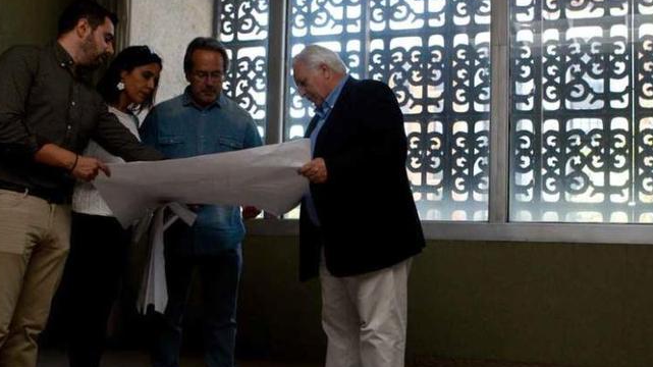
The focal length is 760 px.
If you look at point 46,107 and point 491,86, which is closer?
point 46,107

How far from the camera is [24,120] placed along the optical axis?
7.03ft

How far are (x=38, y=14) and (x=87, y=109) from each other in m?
2.26

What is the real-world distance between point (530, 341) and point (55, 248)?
7.46 feet

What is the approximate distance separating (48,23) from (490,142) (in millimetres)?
2535

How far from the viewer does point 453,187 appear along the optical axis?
3.77 meters

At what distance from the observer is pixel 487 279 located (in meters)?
3.65

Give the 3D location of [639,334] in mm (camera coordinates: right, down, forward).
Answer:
(1415, 685, 3404)

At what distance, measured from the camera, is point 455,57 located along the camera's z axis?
3804 mm

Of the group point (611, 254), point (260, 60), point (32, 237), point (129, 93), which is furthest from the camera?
point (260, 60)

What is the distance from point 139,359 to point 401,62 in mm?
2023

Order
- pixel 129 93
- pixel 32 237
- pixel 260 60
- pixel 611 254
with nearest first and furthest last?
pixel 32 237 < pixel 129 93 < pixel 611 254 < pixel 260 60

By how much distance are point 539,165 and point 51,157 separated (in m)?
2.36

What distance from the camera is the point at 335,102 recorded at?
2.46 meters

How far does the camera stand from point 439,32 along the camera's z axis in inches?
151

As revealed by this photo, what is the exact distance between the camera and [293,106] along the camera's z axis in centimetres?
415

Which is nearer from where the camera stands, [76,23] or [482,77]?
[76,23]

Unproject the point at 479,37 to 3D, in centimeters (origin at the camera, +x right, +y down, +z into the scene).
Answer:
(76, -73, 377)

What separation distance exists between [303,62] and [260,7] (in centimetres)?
186

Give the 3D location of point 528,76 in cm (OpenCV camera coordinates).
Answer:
(98, -52, 368)

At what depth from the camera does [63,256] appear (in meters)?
2.26

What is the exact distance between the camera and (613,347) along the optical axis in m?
3.44
